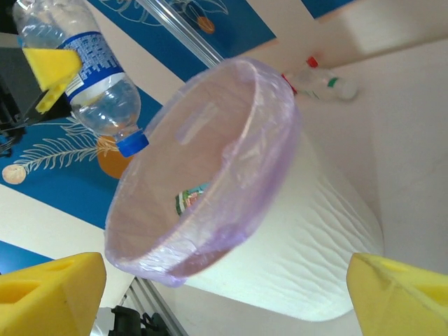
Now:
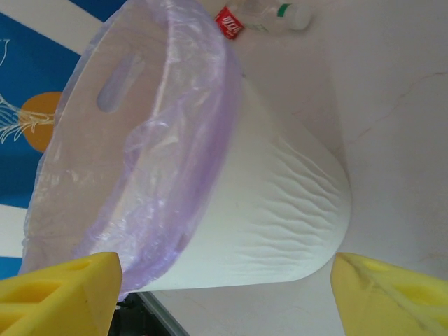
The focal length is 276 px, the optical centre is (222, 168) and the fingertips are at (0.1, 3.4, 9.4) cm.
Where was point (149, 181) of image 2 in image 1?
[236, 177]
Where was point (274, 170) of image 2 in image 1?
[317, 200]
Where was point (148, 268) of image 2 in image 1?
[219, 246]
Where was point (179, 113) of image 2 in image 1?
[262, 136]
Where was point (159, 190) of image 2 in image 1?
[243, 184]
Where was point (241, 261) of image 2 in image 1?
[279, 273]
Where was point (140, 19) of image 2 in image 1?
[226, 77]
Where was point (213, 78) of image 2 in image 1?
[286, 118]
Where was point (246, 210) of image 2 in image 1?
[291, 225]
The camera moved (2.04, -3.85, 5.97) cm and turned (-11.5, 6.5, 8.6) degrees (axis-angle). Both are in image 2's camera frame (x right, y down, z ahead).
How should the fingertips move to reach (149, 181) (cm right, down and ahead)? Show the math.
Same point in image 1: (236, 177)
Lens distortion: small
Without the rotation = (236, 177) rotated by (11.5, -6.5, -8.6) degrees = (202, 121)
Disparity in y = 121 - 181 = -60 px
Pixels from centre = 121 - 168 = -47 px
Depth = (focal length × move down - pixels from centre × move ahead) / disparity = (276 × (-3.85) - (-47) × 5.97) / (-60) = (-1062.6 - (-280.59)) / (-60) = -782.01 / (-60) = 13.0 cm
Right of the camera = (x - centre x) × depth / focal length = (149 - 222) × 13.0 / 276 = -3.4 cm
Down from the camera = (y - centre y) × depth / focal length = (181 - 168) × 13.0 / 276 = 0.6 cm
Offset = (right, down, depth) - fingertips = (-3.4, 0.6, 13.0) - (0.1, 3.4, 9.4) = (-3.5, -2.8, 3.6) cm
Would the fingertips close on that exact spot? no
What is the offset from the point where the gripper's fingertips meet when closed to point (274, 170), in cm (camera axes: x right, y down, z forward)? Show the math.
Same point in image 1: (317, 200)
Lens distortion: small
Without the rotation = (317, 200) rotated by (11.5, -6.5, -8.6) degrees = (283, 133)
Disparity in y = 133 - 170 = -37 px
Pixels from centre = 133 - 168 = -35 px
Depth = (focal length × move down - pixels from centre × move ahead) / disparity = (276 × (-3.85) - (-35) × 5.97) / (-37) = (-1062.6 - (-208.95)) / (-37) = -853.65 / (-37) = 23.1 cm
Right of the camera = (x - centre x) × depth / focal length = (274 - 222) × 23.1 / 276 = 4.4 cm
Down from the camera = (y - centre y) × depth / focal length = (170 - 168) × 23.1 / 276 = 0.2 cm
Offset = (right, down, depth) - fingertips = (4.4, 0.2, 23.1) - (0.1, 3.4, 9.4) = (4.3, -3.2, 13.7) cm
Would the fingertips close on that exact spot? no
